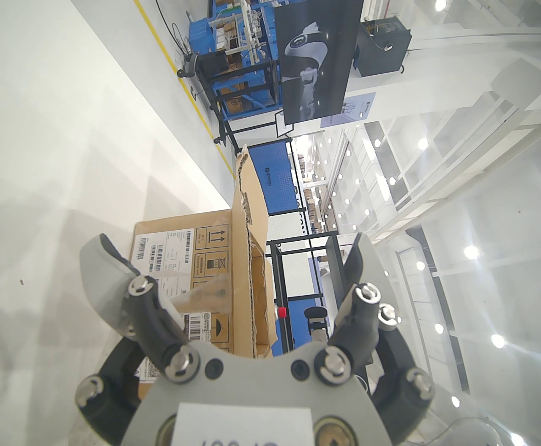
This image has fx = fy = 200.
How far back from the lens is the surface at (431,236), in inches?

175.1 inches or so.

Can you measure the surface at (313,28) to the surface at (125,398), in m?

Somewhere around 2.731 meters.

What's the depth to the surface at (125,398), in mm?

Approximately 68 millimeters.

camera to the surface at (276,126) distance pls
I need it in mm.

Looks like 3241 millimeters.

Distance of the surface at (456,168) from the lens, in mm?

About 3493 millimeters.

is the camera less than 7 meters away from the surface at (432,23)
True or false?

true

